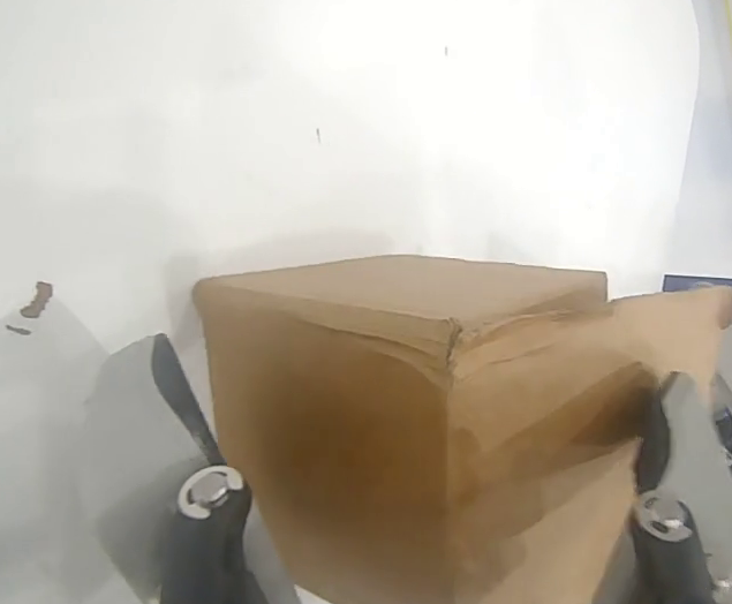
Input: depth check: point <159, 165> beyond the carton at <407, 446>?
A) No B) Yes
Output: B
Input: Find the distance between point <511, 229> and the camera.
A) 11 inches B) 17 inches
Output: A
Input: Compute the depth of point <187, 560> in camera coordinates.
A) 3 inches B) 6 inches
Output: A
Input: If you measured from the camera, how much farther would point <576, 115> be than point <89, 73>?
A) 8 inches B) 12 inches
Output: A
